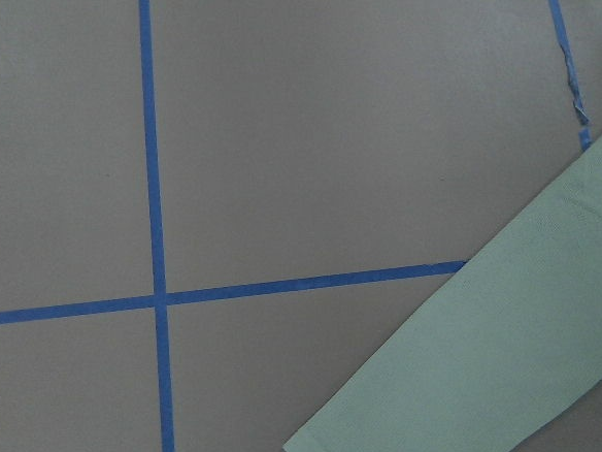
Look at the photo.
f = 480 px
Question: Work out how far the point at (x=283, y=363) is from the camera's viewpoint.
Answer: About 401 millimetres.

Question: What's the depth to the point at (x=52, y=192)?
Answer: I'd say 415 millimetres.

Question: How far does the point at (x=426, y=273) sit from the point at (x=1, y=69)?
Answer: Best guess: 423 millimetres.

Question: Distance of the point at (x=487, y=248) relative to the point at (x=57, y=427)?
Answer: Best guess: 390 millimetres.

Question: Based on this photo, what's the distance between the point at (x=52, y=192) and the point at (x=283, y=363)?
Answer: 249 millimetres or so.

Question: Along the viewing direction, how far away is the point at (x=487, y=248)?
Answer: Depth: 426 millimetres.

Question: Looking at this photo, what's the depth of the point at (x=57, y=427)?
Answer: Roughly 383 millimetres.

